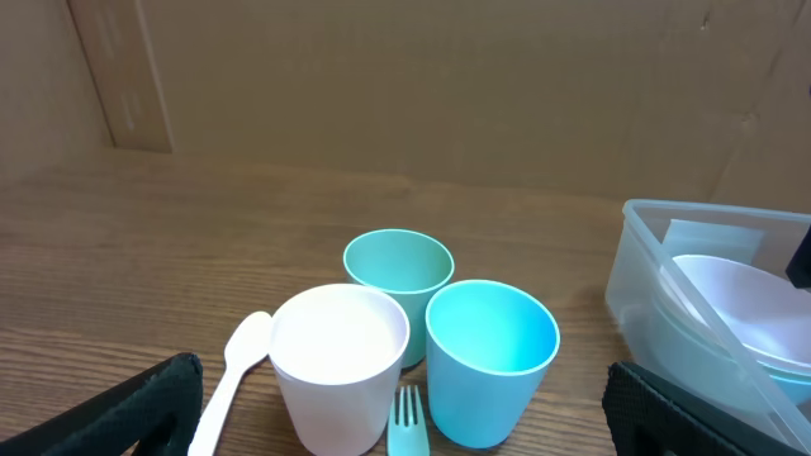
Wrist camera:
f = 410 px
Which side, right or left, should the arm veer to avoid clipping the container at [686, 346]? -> Left.
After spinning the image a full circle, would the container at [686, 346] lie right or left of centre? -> Right.
